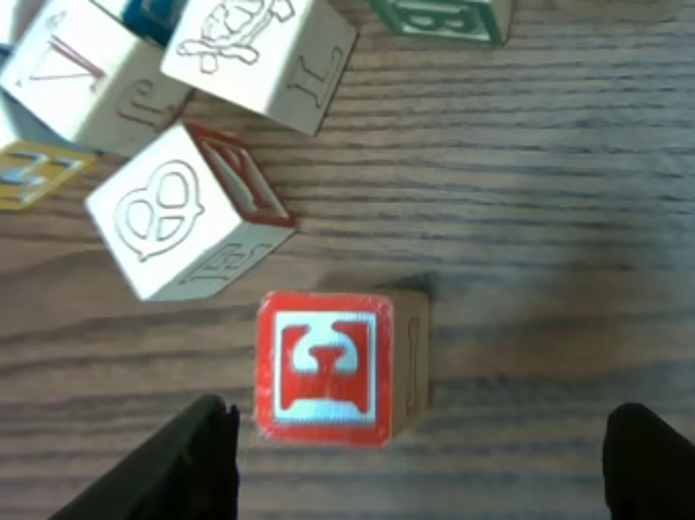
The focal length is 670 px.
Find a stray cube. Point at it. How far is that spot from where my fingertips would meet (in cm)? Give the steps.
Where the fingertips would meet: at (437, 435), depth ≈ 9.5 cm
Stray cube: at (343, 375), depth ≈ 13.3 cm
Forward = object depth - fingertip depth = 13.3 - 9.5 = 3.8 cm
Right of the fingertips ≈ -1.9 cm
Down from the fingertips ≈ 0.2 cm
Straight-line distance = sqrt(forward^2 + right^2 + down^2) = sqrt(3.8^2 + (-1.9)^2 + 0.2^2) = 4.3 cm
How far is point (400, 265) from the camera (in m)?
0.164
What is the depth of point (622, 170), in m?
0.155
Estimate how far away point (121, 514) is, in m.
0.062
